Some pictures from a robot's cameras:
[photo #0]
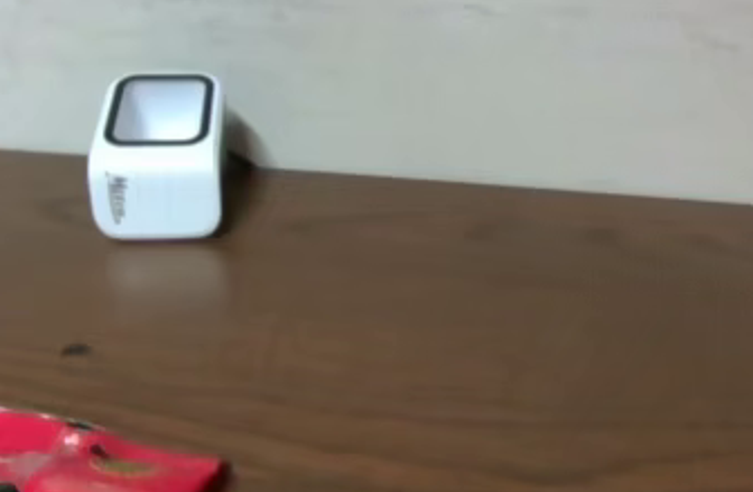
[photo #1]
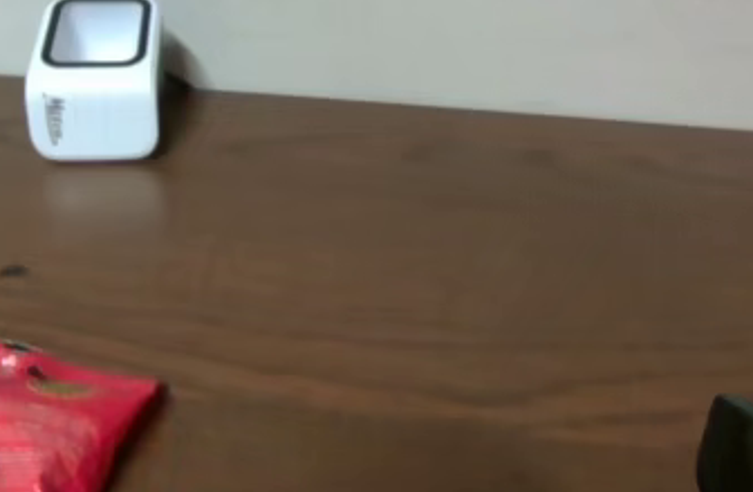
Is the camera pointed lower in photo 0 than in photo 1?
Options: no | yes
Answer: no
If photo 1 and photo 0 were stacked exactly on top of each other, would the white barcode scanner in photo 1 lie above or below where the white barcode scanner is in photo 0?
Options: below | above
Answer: above
